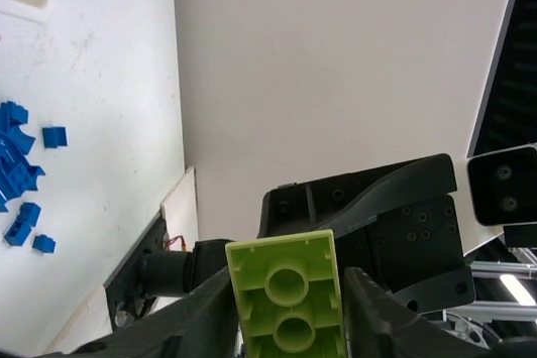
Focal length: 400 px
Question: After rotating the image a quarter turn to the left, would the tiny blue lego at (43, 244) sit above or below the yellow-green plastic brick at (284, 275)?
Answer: below

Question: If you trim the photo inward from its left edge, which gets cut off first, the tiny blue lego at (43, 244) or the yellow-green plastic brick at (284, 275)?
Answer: the tiny blue lego

